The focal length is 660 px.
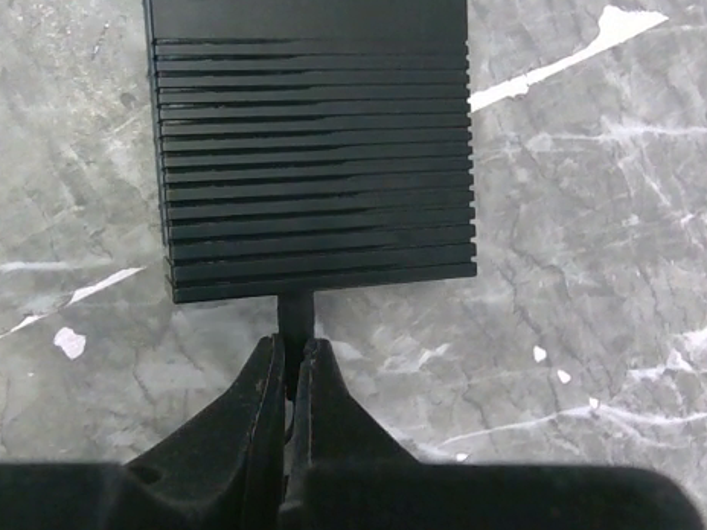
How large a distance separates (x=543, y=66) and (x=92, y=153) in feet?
0.379

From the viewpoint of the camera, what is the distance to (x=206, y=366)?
0.515 feet

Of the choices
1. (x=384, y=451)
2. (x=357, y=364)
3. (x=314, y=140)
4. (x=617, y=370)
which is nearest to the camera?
(x=384, y=451)

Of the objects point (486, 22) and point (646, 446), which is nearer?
point (486, 22)

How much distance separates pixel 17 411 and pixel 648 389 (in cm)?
17.1

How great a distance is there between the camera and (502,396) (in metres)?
0.183

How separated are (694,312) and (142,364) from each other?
0.517 ft

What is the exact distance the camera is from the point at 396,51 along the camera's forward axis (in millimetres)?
137

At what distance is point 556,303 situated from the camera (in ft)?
0.606

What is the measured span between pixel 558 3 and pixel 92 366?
14.8 cm

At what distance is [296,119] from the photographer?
133 millimetres

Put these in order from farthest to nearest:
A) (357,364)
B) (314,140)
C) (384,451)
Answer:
(357,364)
(314,140)
(384,451)

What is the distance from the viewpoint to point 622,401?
7.68 inches

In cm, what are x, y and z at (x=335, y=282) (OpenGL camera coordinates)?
(-0.4, -0.4, -13.8)

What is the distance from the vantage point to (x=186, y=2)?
127 millimetres

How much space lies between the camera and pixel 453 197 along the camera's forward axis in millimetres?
143

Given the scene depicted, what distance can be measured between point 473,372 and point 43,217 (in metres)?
0.114

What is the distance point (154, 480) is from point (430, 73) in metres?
0.102

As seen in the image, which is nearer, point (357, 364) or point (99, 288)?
point (99, 288)

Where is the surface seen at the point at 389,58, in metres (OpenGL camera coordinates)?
(0.007, 0.043, -0.137)

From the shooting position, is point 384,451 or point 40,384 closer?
point 384,451

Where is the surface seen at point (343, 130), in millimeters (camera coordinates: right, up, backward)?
(-2, 28, -135)

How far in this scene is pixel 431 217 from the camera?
142mm
